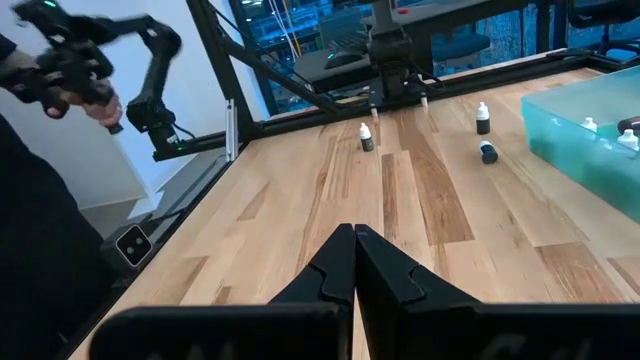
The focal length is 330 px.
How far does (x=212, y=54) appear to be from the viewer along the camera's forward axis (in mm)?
694

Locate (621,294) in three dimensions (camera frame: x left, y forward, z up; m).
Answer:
(-0.204, 0.220, -0.078)

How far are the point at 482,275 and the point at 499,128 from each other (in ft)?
0.96

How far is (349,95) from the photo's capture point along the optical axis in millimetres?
827

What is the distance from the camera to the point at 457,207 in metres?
0.34

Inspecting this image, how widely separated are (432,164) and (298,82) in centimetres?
40.8

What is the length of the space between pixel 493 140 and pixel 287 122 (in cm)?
47.4

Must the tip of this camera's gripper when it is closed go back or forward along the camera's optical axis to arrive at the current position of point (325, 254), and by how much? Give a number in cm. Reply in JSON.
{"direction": "back", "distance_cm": 2.9}

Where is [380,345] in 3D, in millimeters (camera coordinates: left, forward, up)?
(-13, 74, -38)

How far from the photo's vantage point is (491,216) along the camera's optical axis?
0.32m

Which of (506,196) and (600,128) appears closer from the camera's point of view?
(506,196)

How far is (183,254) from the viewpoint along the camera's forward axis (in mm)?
408

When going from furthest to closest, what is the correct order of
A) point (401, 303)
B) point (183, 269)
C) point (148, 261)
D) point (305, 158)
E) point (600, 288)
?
point (305, 158) > point (148, 261) > point (183, 269) > point (600, 288) > point (401, 303)

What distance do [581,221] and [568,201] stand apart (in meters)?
0.03

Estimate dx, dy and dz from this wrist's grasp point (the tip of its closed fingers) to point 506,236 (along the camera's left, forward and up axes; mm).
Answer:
(-155, 182, -32)

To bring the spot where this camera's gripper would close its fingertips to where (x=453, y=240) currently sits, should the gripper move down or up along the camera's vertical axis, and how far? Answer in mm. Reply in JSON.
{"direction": "down", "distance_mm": 38}

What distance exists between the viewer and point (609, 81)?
0.39 m

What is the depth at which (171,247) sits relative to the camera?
436 mm

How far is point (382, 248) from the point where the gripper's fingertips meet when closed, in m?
0.03

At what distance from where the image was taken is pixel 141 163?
2.54 meters

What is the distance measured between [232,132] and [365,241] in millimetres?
681

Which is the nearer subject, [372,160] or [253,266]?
[253,266]

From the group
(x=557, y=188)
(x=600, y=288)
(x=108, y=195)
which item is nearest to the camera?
(x=600, y=288)

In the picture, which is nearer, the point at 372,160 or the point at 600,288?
the point at 600,288

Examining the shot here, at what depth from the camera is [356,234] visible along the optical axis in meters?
0.09

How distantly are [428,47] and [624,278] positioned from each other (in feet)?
2.91

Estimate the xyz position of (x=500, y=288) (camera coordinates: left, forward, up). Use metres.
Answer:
(-0.137, 0.248, -0.083)
